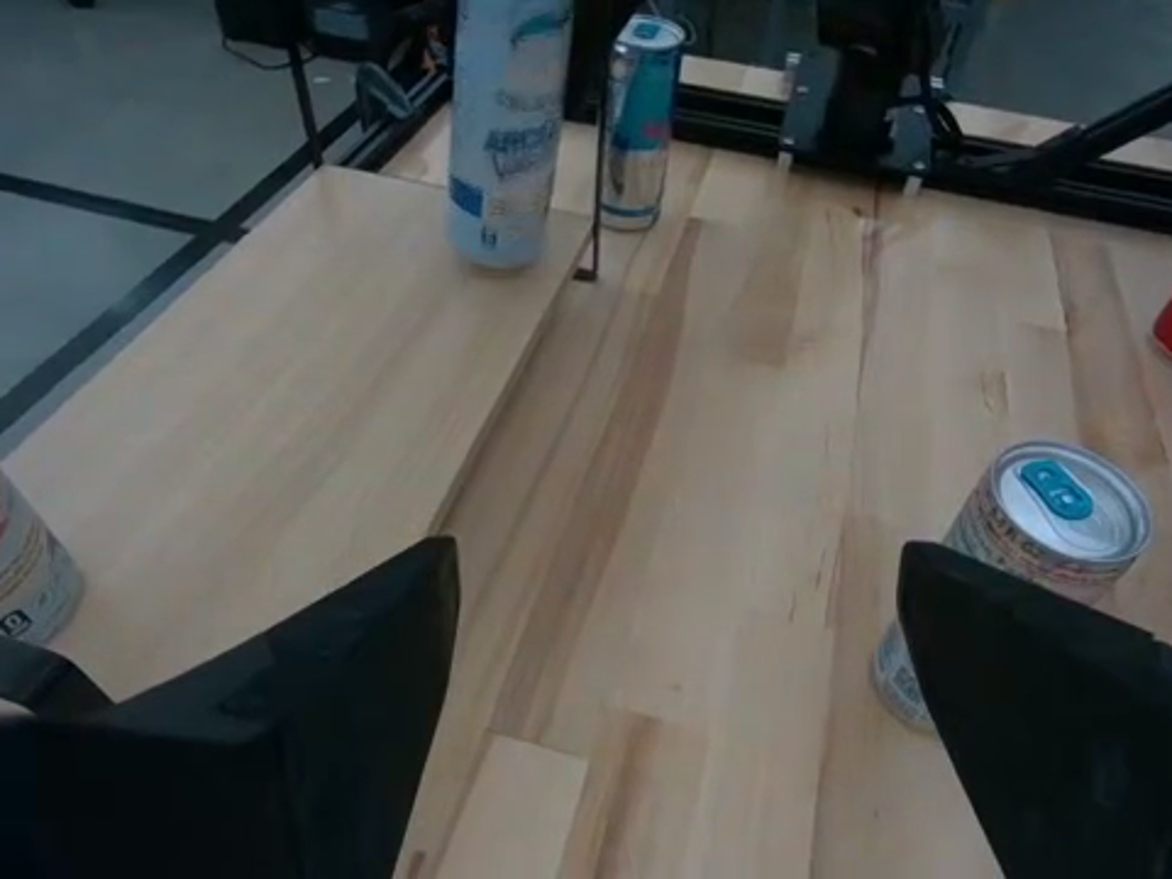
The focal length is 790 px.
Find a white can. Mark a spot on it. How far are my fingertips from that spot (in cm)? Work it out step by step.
Where the fingertips would meet: pixel (702, 586), depth ≈ 11.0 cm
White can: pixel (506, 123), depth ≈ 39.8 cm
Forward = object depth - fingertip depth = 39.8 - 11.0 = 28.8 cm
Right of the fingertips ≈ -7.2 cm
Down from the fingertips ≈ -18.3 cm
Distance = √(forward² + right² + down²) = √(28.8² + (-7.2)² + (-18.3)²) = 34.9 cm
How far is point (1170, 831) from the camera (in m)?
0.06
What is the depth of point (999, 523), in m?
0.26
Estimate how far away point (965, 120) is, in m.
0.76
